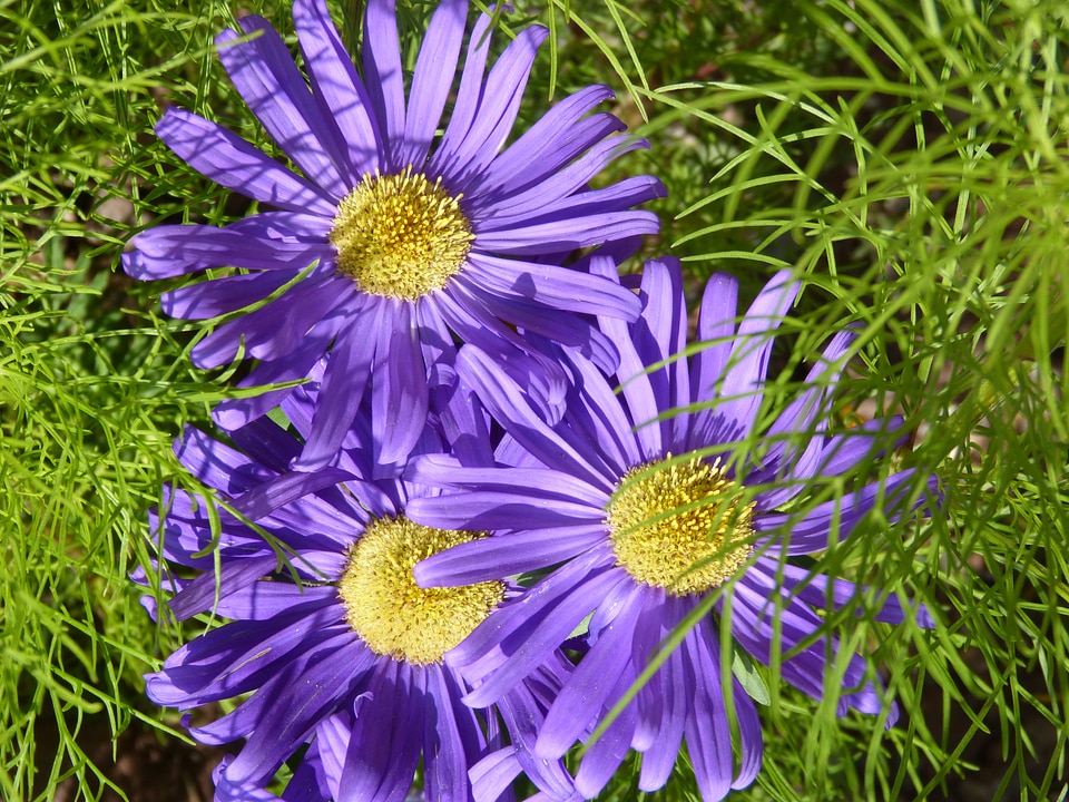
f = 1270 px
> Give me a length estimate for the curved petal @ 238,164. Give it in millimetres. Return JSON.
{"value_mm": 18}
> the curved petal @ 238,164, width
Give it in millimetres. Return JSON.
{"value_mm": 4}
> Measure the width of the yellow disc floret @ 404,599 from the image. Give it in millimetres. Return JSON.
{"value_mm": 15}
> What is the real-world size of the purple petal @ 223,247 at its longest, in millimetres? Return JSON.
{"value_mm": 18}
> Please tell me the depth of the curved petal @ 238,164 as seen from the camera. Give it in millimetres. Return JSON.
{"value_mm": 116}
